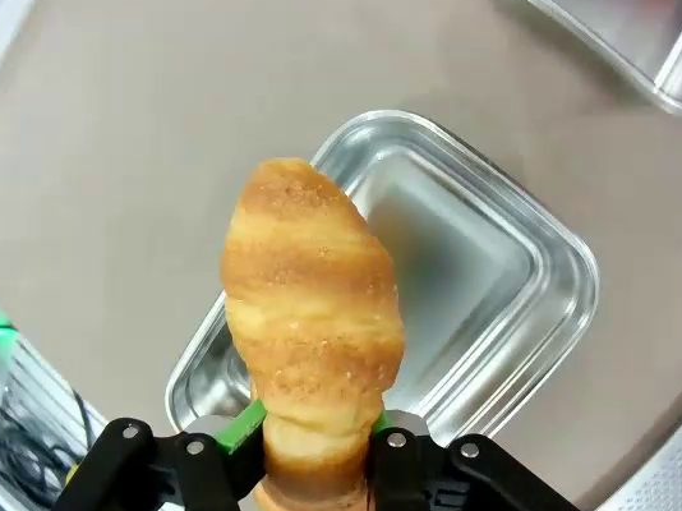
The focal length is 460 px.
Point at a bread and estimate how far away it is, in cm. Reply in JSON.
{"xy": [308, 277], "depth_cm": 10.5}
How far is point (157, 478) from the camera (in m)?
0.094
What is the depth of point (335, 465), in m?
0.103
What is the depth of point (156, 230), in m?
0.254
